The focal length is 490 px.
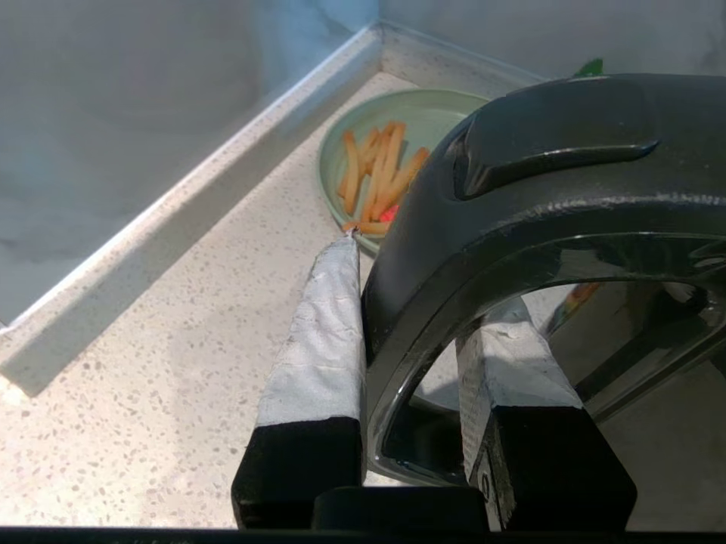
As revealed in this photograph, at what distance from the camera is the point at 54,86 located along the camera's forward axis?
0.24 m

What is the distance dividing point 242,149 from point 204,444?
215 mm

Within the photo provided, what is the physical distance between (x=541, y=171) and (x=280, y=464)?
0.06 m

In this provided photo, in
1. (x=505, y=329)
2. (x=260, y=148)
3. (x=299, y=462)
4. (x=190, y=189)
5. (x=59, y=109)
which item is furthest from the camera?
(x=260, y=148)

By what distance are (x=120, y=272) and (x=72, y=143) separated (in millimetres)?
88

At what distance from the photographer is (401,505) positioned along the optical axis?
61 mm

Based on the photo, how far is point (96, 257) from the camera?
1.018 feet

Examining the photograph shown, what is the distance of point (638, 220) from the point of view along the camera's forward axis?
2.91 inches

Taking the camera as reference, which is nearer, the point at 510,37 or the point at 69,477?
the point at 69,477

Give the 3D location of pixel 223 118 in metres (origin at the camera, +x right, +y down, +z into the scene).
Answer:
(-0.102, -0.113, 0.363)

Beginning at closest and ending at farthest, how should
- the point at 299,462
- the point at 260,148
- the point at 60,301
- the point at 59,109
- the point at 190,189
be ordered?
the point at 299,462 < the point at 59,109 < the point at 60,301 < the point at 190,189 < the point at 260,148

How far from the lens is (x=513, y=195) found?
0.08m

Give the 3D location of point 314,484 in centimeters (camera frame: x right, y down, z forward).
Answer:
(-0.7, 3.0, 6.9)

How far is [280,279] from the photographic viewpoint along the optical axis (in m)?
0.36

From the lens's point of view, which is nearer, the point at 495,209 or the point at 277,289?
the point at 495,209

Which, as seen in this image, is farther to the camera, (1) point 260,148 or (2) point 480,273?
(1) point 260,148

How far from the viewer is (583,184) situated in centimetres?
7.6

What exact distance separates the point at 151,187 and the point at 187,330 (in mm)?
99

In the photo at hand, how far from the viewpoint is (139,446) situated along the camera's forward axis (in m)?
0.29

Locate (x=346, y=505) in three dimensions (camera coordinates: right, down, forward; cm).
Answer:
(-0.2, 3.0, 6.1)

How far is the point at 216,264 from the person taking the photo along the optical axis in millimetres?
364

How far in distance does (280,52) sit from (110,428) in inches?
11.78

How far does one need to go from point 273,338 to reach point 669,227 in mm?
284
